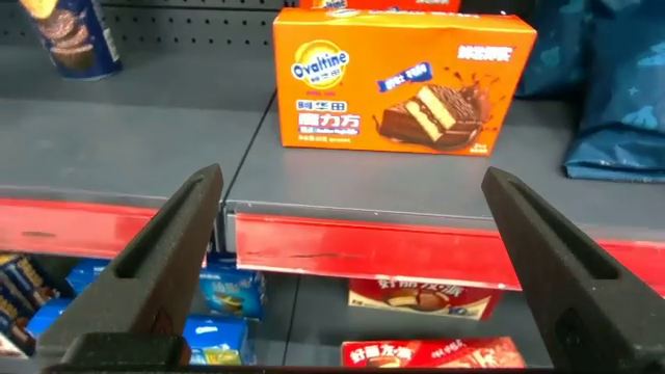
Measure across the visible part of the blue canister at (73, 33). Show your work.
True span ≈ 6.5 cm
Edge pixels: (46, 47), (103, 19)
Span in the image = √((103 - 46)² + (47 - 19)²) = 64 px
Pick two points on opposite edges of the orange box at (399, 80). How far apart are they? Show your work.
True span ≈ 18.3 cm
Edge pixels: (276, 75), (514, 86)
Span in the image = √((514 - 276)² + (86 - 75)²) = 238 px
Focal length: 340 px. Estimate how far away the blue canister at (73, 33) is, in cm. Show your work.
Depth = focal length · true span / span in the image = 340 · 6.5 / 64 = 34.5 cm
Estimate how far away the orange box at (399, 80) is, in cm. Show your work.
Depth = focal length · true span / span in the image = 340 · 18.3 / 238 = 26.1 cm
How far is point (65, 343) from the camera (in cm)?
6.1
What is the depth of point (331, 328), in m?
0.620
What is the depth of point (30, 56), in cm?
44.0
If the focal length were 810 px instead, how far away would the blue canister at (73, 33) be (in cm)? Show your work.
Depth = focal length · true span / span in the image = 810 · 6.5 / 64 = 82.3 cm
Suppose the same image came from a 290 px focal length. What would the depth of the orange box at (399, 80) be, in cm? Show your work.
Depth = focal length · true span / span in the image = 290 · 18.3 / 238 = 22.3 cm
